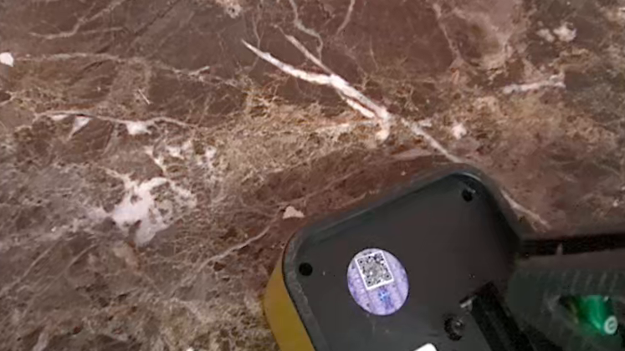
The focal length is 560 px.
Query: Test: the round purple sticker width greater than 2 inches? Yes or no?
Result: No.
